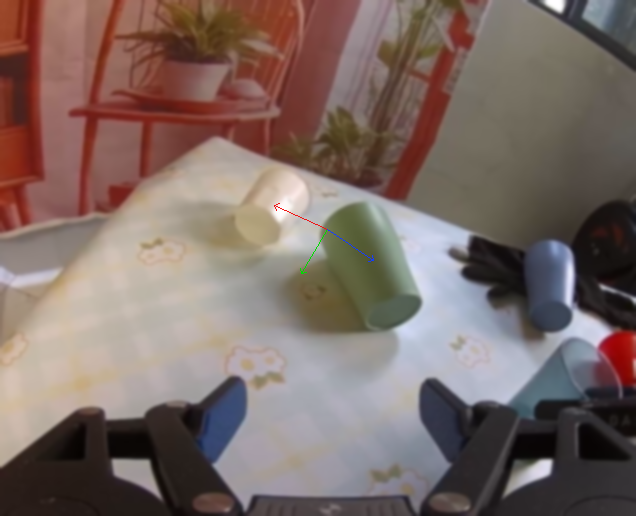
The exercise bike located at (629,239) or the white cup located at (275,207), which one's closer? The white cup.
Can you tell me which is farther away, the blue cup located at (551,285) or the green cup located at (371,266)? The blue cup.
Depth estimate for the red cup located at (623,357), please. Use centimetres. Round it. 33 cm.
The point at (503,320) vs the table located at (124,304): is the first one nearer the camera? No.
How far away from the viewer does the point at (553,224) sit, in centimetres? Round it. 143 cm.
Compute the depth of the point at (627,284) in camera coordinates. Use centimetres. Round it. 99 cm.
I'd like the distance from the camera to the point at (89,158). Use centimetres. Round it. 70 cm.
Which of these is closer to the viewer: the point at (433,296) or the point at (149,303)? The point at (149,303).
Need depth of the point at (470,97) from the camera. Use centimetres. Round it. 121 cm.
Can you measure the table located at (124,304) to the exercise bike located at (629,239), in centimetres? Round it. 139 cm.
